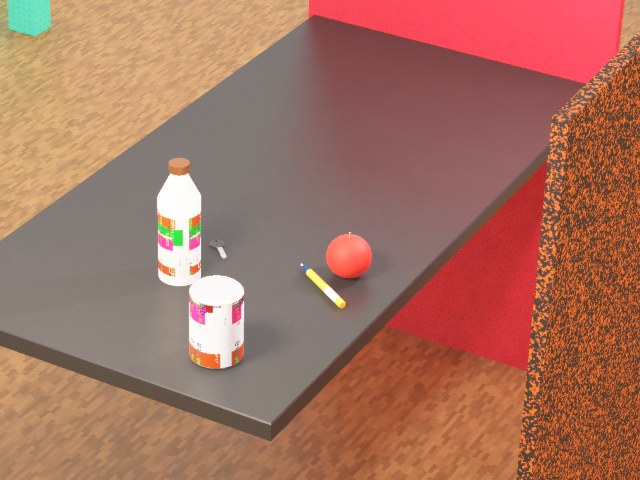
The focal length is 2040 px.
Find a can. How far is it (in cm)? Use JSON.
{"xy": [216, 322], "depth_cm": 273.9}
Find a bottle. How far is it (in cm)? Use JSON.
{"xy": [179, 227], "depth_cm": 291.6}
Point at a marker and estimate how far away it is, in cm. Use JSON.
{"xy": [324, 287], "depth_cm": 295.5}
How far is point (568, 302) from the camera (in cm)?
242.5
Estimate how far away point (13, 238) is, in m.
3.07
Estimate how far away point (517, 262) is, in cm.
382.7
